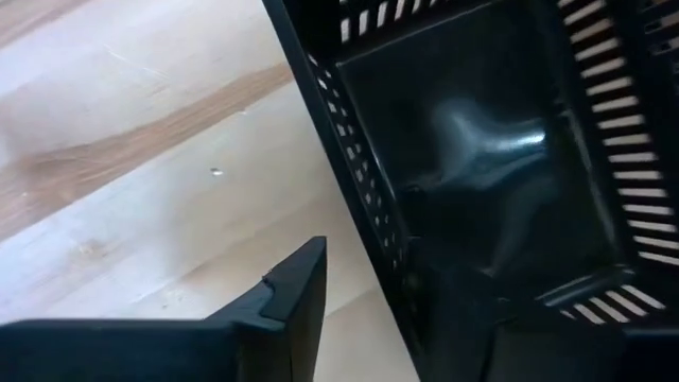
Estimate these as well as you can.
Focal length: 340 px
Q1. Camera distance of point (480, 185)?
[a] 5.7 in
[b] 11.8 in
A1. [a]

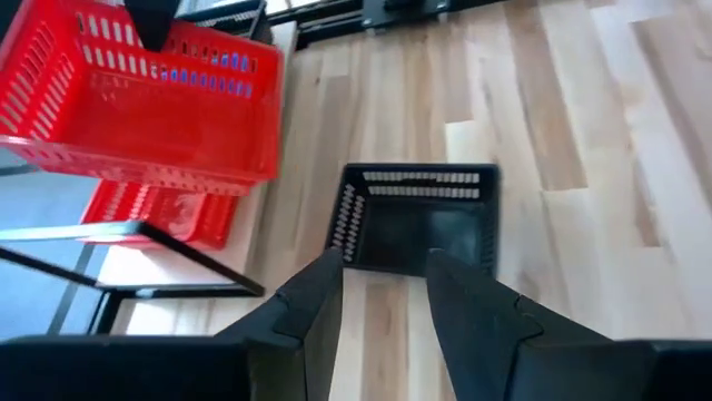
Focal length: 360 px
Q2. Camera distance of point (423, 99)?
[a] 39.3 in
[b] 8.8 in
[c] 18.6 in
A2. [c]

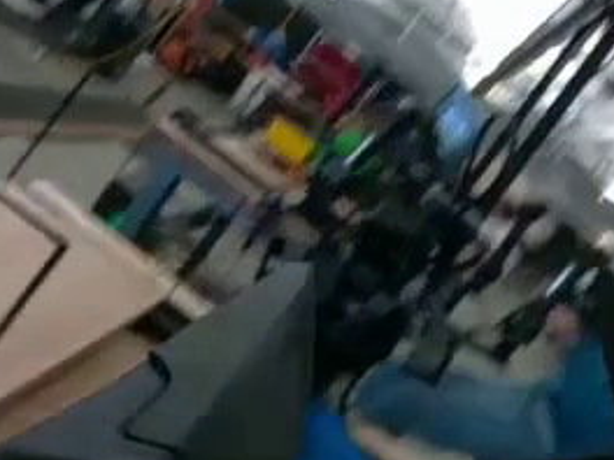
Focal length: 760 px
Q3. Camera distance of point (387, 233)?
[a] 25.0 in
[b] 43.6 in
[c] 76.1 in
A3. [a]

